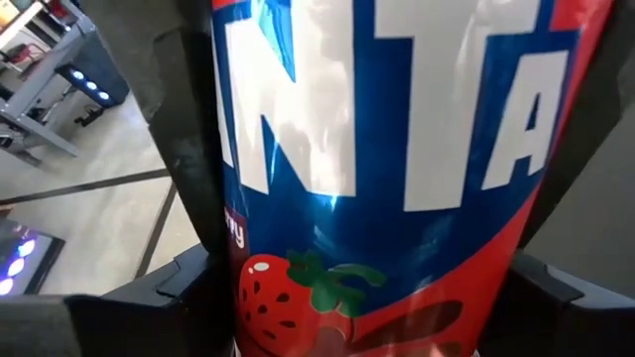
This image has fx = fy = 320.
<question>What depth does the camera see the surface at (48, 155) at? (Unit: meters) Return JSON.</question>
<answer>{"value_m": 2.954}</answer>
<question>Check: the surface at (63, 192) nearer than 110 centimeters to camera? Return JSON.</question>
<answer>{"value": false}</answer>
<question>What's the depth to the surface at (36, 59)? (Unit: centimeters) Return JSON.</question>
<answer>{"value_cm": 253.5}</answer>
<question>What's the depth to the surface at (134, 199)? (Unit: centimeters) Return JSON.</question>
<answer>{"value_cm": 204.1}</answer>
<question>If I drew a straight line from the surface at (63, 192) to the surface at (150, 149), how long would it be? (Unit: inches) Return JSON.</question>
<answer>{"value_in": 33.6}</answer>
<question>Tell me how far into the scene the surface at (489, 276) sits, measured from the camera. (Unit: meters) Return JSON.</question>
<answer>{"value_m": 0.062}</answer>
